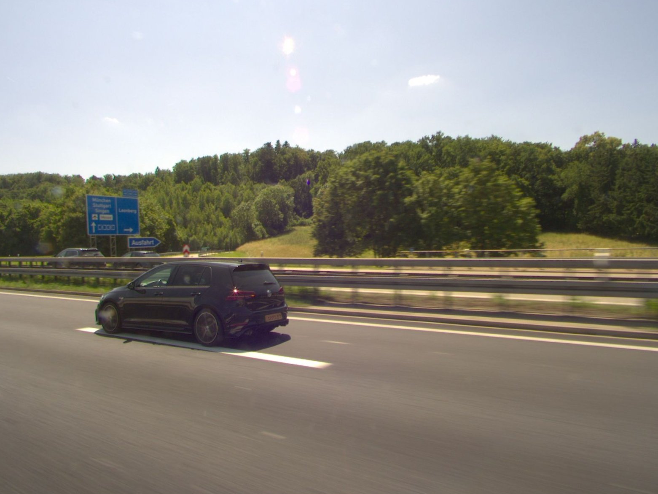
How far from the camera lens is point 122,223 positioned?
45735 millimetres

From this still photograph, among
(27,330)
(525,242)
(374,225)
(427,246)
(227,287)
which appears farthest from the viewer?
(374,225)

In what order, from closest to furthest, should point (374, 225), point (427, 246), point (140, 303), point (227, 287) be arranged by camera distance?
point (227, 287) → point (140, 303) → point (427, 246) → point (374, 225)

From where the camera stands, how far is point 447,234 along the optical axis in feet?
104

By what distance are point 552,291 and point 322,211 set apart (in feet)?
103

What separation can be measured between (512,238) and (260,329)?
2608 centimetres

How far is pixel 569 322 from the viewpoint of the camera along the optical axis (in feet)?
29.6

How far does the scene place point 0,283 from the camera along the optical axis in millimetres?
22091

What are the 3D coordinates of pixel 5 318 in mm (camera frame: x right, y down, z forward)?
(-8007, 1707, 9947)

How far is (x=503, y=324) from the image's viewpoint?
915cm

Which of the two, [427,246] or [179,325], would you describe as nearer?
[179,325]

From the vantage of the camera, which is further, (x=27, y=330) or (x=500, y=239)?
(x=500, y=239)

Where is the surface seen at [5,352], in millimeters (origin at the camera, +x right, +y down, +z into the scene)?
(-5162, 1612, 6409)

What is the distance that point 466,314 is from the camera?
10.1 m

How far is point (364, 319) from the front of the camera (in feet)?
33.4

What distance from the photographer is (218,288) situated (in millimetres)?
6968

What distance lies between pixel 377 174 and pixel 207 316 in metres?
28.9

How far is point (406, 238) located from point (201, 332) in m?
27.1

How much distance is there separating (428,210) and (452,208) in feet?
6.59

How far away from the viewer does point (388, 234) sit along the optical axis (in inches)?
1378

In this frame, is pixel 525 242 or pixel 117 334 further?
pixel 525 242

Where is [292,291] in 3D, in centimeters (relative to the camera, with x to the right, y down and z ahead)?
(-58, 67, 649)

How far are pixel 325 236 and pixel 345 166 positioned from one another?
6.45m
